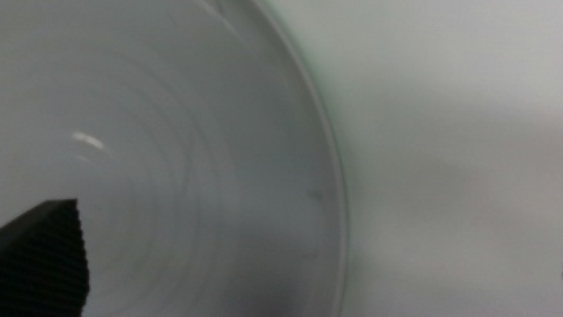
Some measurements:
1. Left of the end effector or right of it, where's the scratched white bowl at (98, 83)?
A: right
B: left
B
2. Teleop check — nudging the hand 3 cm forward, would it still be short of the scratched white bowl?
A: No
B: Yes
B
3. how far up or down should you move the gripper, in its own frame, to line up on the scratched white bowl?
Up: 1.1 cm
